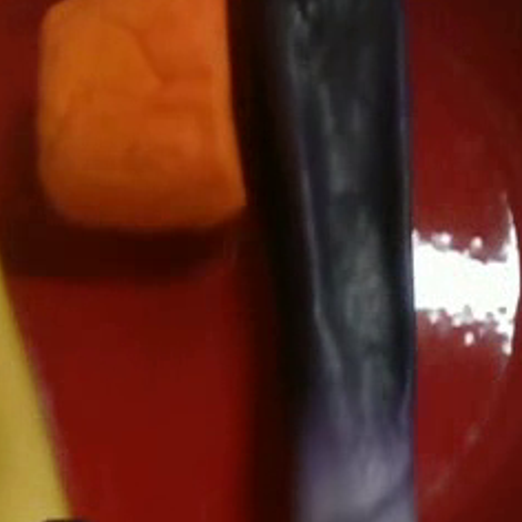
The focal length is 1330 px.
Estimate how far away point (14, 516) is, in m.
0.290
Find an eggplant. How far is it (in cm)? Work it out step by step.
Location: (330, 12)
Edge pixels: (285, 303), (413, 296)
Apparent span = √((413 - 285)² + (303 - 296)²) = 128 px
True span ≈ 3.1 cm
Distance from the camera = focal length × true span / apparent span = 1330 × 3.1 / 128 = 32.2 cm
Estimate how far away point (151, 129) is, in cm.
31.5
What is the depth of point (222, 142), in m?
0.317
